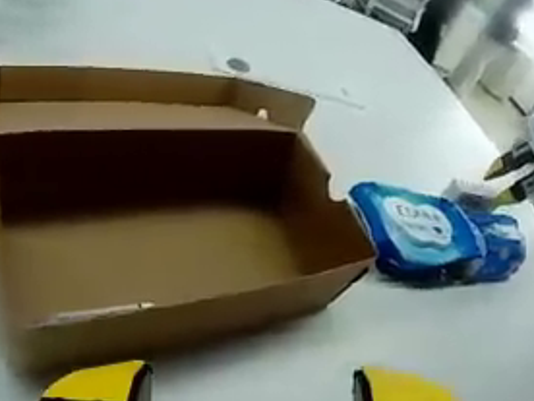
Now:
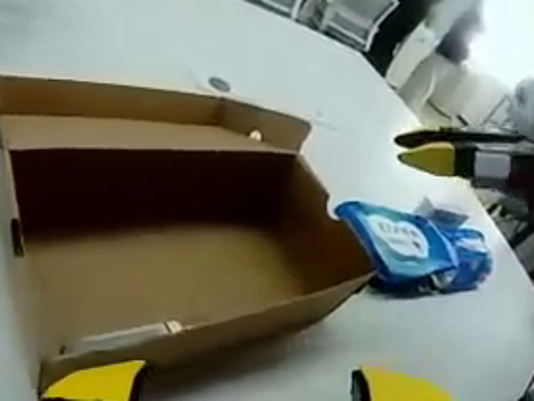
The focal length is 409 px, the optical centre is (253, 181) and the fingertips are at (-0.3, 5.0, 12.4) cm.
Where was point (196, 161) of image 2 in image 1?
[190, 141]
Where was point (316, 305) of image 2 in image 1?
[312, 288]
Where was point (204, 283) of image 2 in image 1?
[195, 264]
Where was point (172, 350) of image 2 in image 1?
[145, 328]
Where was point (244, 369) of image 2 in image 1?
[237, 355]
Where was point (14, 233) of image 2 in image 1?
out of view
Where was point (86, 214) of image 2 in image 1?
[74, 195]
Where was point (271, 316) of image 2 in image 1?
[262, 298]
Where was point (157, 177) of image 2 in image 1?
[145, 157]
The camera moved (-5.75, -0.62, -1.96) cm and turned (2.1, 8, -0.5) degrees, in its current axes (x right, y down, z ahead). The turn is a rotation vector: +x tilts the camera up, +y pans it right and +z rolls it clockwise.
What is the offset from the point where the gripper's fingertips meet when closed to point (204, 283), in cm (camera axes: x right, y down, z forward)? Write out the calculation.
Match in image 1: (195, 264)
Lens distortion: small
Without the rotation = (195, 264) rotated by (-2.1, -8, 0.5) degrees = (134, 282)
Shift in x = 134 - 204 = -70 px
Pixels from centre = 134 - 253 = -119 px
Depth = (focal length · move right - pixels from centre · move ahead) / shift = (409 · (-5.75) - (-119) · (-1.96)) / (-70) = (-2351.75 - 233.24) / (-70) = -2584.99 / (-70) = 36.9 cm
Right of the camera ≈ -4.5 cm
Down from the camera ≈ 9.5 cm
Offset = (right, down, depth) - fingertips = (-4.5, 9.5, 36.9) - (-0.3, 5.0, 12.4) = (-4.2, 4.5, 24.5) cm
Between the fingers? no
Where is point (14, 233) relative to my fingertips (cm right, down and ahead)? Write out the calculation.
Match in image 1: out of view, so can't triangulate
Depth ≈ 21.6 cm
Right of the camera ≈ -14.5 cm
Down from the camera ≈ 3.2 cm
Offset = (right, down, depth) - fingertips = (-14.5, 3.2, 21.6) - (-0.3, 5.0, 12.4) = (-14.2, -1.8, 9.2) cm
Between the fingers? no
